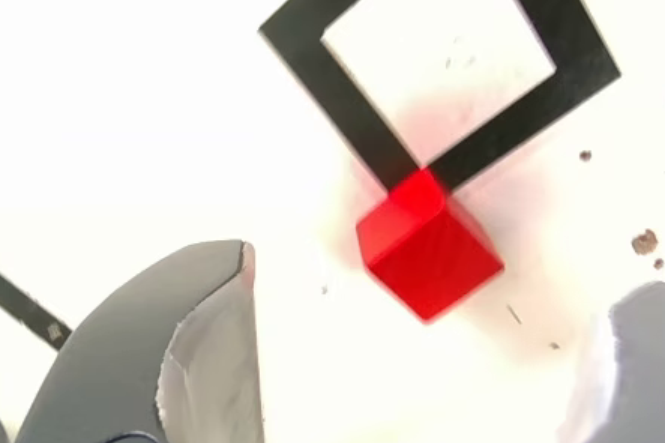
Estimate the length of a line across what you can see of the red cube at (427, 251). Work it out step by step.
Actual size ≈ 5.2 cm
Edge pixels: (383, 203), (466, 294)
Size in pixels = sqrt((466 - 383)^2 + (294 - 203)^2) = 123 px
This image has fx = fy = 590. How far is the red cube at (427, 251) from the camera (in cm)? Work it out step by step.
Depth = focal length * actual size / size in pixels = 590 * 5.2 / 123 = 24.9 cm
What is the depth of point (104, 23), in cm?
22.8
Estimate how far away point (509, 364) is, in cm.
30.7
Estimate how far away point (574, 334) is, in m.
0.29
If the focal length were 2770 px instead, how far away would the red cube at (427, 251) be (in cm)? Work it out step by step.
Depth = focal length * actual size / size in pixels = 2770 * 5.2 / 123 = 117.1 cm
